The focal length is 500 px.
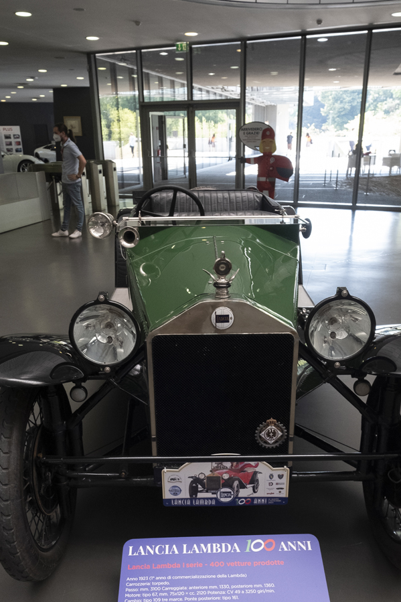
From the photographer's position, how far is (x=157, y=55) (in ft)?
35.4

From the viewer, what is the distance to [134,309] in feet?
7.10

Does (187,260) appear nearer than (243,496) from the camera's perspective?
No

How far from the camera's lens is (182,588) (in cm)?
147

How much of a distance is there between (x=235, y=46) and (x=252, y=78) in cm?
66

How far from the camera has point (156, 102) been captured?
11.1 m

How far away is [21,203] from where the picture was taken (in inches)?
369

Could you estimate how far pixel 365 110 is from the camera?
10047 millimetres

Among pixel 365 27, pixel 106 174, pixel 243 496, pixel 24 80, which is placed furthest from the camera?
pixel 24 80

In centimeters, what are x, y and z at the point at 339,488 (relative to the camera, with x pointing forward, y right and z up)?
(212, 61, -83)

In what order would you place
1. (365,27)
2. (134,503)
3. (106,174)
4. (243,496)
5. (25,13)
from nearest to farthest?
(243,496) < (134,503) < (25,13) < (365,27) < (106,174)

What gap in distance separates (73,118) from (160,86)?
4.64 meters

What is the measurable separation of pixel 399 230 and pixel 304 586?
7.69 m

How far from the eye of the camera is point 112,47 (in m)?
10.7

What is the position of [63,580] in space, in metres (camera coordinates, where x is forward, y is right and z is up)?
(1.67, -0.47, -0.96)

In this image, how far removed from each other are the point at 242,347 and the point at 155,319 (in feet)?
1.30

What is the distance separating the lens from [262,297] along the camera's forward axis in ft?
6.15

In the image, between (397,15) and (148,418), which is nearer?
(148,418)

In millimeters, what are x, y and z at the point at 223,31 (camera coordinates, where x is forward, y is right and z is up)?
(9101, 424, 4711)

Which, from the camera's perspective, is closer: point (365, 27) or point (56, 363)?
point (56, 363)

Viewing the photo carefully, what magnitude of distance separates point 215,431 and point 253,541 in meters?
0.41

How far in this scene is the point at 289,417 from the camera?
5.18ft

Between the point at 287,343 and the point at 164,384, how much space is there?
1.32 ft
